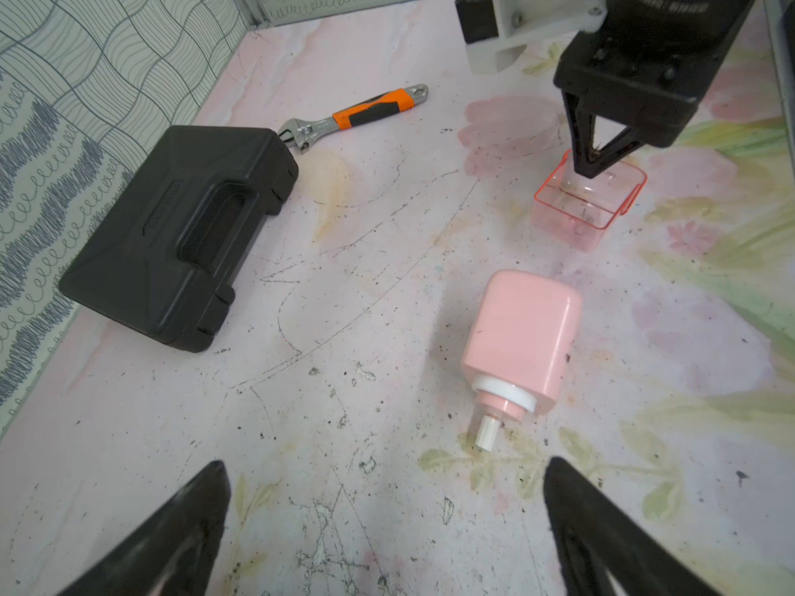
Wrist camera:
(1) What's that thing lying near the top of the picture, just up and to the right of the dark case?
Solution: An adjustable wrench
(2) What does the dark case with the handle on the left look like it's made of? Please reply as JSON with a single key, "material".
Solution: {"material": "plastic"}
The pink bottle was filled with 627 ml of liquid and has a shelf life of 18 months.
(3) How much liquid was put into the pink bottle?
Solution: The pink bottle was filled with 627 ml of liquid.
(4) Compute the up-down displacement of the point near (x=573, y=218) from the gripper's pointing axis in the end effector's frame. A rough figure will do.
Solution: up 1 centimetre
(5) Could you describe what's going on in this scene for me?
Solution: A few objects are spread out on a worn, scratched surface with a faded floral pattern: a black case, an adjustable wrench with an orange and black handle, a pink bottle with a white nozzle, and a small clear container with a red rim. A dark mechanical gripper reaches in at the top right over the clear container, and two blurry dark fingers show at the bottom edge.
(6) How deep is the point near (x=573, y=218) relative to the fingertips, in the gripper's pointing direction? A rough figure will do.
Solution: ~22 centimetres
